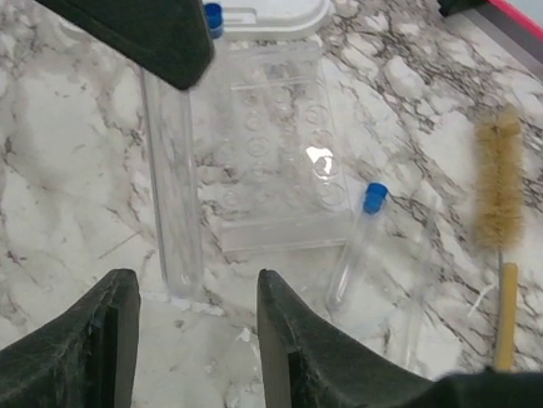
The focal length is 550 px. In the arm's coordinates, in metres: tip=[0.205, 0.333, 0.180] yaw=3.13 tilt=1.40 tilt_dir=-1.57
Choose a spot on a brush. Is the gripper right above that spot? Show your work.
Brush: pixel (498, 228)
Going straight down, the gripper lands at: (230, 402)
Gap right in the picture: about 0.155 m
Gap up in the picture: about 0.087 m
Picture right, in the arm's axes = (cos(yaw), sin(yaw)) = (cos(3.13), sin(3.13)) = (-1.000, 0.012)
Picture up, in the arm's axes = (-sin(yaw), cos(yaw)) = (-0.012, -1.000)
Move = gap right * picture right + gap up * picture up = 0.155 * (-1.000, 0.012) + 0.087 * (-0.012, -1.000) = (-0.156, -0.085) m
Goal = tip + move = (0.205, 0.333) + (-0.156, -0.085) = (0.049, 0.248) m
Distance to move = sqrt((-0.156)^2 + (-0.085)^2) = 0.178 m
Lined up (within 0.02 m)? 0.178 >= 0.02, so no
